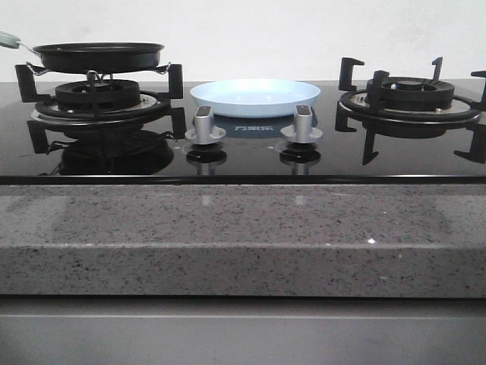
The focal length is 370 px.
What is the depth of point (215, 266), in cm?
23.9
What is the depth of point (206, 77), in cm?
78.7
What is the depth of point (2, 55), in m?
0.783
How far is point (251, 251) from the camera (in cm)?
23.4
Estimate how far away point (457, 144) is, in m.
0.818
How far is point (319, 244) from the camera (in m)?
0.233
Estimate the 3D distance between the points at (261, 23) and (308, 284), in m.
0.630
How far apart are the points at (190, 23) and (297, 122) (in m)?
0.507
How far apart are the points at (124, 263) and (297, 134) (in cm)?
19.2
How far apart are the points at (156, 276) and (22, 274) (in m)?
0.088
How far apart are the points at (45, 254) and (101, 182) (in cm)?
9.0
